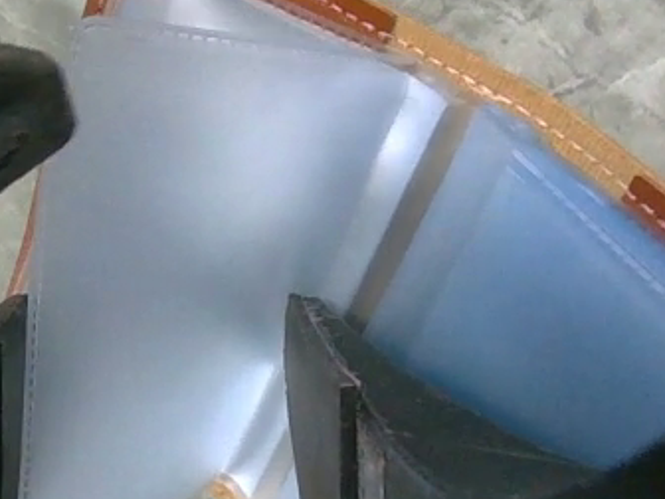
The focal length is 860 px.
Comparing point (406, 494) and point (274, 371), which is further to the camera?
point (274, 371)

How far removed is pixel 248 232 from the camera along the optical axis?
128 mm

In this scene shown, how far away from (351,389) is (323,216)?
3.9cm

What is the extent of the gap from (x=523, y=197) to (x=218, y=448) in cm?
7.3

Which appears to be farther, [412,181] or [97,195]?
[412,181]

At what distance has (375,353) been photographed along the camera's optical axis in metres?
0.11

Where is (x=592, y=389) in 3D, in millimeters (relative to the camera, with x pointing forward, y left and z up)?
(121, -34, -18)

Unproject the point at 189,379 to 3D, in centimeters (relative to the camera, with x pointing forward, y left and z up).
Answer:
(13.9, 2.4, -2.1)

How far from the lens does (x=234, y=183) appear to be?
0.397ft

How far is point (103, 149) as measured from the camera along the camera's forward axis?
0.349ft

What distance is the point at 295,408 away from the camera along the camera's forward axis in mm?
142

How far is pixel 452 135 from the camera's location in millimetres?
127

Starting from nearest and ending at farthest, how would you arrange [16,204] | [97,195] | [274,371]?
[97,195], [274,371], [16,204]

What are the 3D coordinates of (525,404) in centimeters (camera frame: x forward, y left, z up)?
(12.6, -2.6, -2.2)

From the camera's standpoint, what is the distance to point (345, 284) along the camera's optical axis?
13.9 centimetres

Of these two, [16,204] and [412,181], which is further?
[16,204]

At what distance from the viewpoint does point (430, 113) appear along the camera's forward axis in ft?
0.42

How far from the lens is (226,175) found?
0.393ft

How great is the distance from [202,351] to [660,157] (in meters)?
0.07

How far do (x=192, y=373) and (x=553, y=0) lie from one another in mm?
77

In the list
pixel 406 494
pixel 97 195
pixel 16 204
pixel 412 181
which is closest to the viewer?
pixel 406 494

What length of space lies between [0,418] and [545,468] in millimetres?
74
